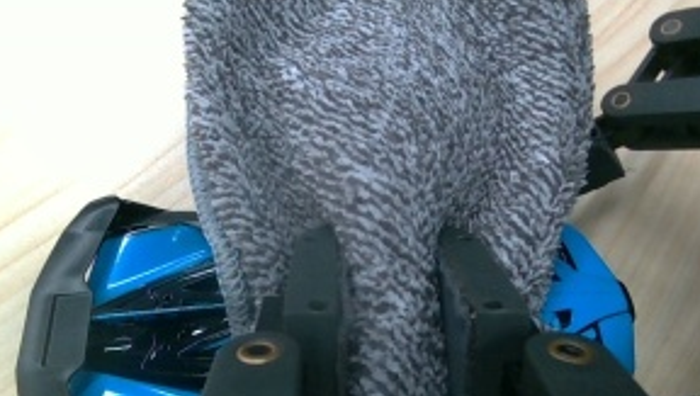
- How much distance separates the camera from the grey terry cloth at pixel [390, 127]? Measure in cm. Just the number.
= 10.1
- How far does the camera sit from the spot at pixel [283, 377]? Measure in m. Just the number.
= 0.063
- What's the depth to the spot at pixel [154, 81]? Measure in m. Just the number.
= 0.205
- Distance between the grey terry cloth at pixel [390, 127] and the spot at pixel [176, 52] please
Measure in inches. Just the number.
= 5.7
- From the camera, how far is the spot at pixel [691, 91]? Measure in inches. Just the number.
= 5.1
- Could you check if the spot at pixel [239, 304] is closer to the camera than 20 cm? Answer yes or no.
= Yes
